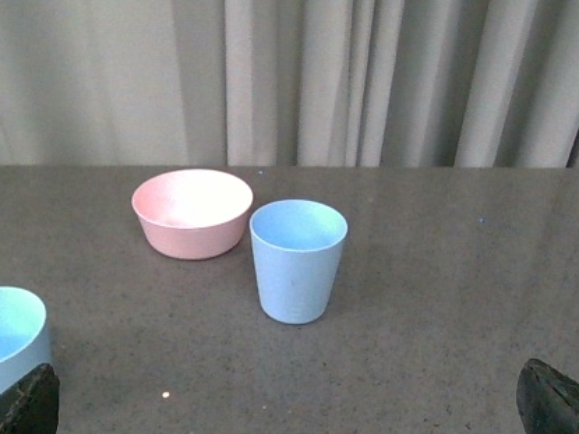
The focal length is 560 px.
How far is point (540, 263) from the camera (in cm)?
55.0
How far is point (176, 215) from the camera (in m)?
0.615
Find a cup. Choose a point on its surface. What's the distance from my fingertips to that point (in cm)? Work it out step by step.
Where the fingertips would meet: pixel (283, 377), depth ≈ 10.0 cm
Cup: pixel (297, 232), depth ≈ 48.7 cm
Forward = object depth − fingertip depth = 48.7 − 10.0 = 38.7 cm
Right of the fingertips ≈ 4.2 cm
Down from the fingertips ≈ -4.0 cm
Total distance = √(forward² + right² + down²) = √(38.7² + 4.2² + (-4.0)²) = 39.1 cm
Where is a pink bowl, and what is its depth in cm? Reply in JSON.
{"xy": [191, 211], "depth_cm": 61.9}
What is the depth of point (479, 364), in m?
0.429
